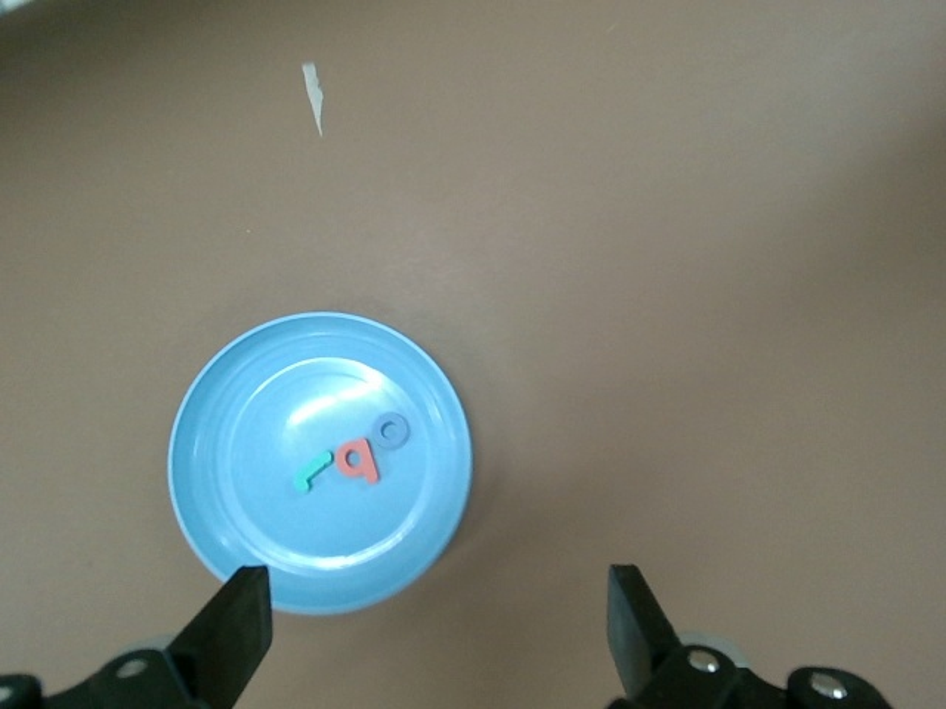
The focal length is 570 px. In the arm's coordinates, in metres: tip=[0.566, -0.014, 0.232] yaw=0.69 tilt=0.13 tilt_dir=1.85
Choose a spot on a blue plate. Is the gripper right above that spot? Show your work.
Blue plate: pixel (320, 458)
Going straight down, the gripper lands at: (446, 462)
Error right in the image ≈ -0.086 m
Error up in the image ≈ 0.004 m
Image right, in the arm's axes = (cos(yaw), sin(yaw)) = (cos(0.69), sin(0.69)) = (0.771, 0.637)
Image up, in the arm's axes = (-sin(yaw), cos(yaw)) = (-0.637, 0.771)
Move = error right * image right + error up * image up = -0.086 * (0.771, 0.637) + 0.004 * (-0.637, 0.771) = (-0.069, -0.052) m
New position = tip + move = (0.566, -0.014) + (-0.069, -0.052) = (0.497, -0.066) m
Distance to move = sqrt((-0.069)^2 + (-0.052)^2) = 0.086 m
Lined up (within 0.02 m)? 0.086 >= 0.02, so no
